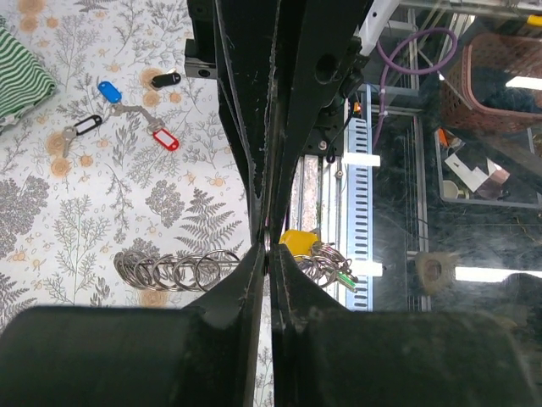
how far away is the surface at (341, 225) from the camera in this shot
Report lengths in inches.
19.9 inches

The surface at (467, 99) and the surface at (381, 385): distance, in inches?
26.8 inches

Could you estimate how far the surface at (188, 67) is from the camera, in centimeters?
16.2 centimeters

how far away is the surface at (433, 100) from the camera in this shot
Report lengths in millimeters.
576 millimeters

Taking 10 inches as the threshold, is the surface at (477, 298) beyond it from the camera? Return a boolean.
true

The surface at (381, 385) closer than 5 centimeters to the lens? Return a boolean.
true

